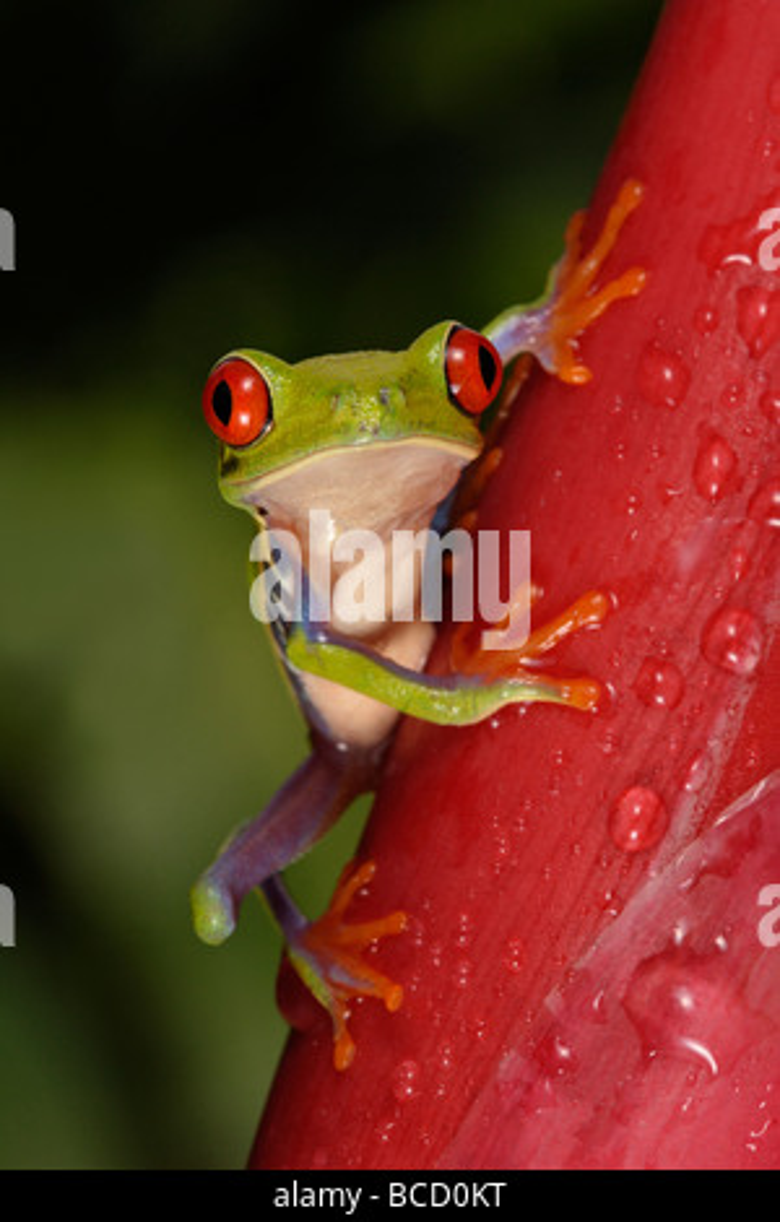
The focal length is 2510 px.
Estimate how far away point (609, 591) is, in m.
0.135
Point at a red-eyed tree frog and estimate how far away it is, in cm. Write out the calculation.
Location: (373, 666)
Opposite edges: (334, 1056), (630, 183)
Apparent span = √((630 - 334)² + (1056 - 183)²) = 922 px
Real span ≈ 6.4 cm
Depth = focal length · real span / apparent span = 2510 · 6.4 / 922 = 17.4 cm
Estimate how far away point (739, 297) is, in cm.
13.3
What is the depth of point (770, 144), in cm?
13.2
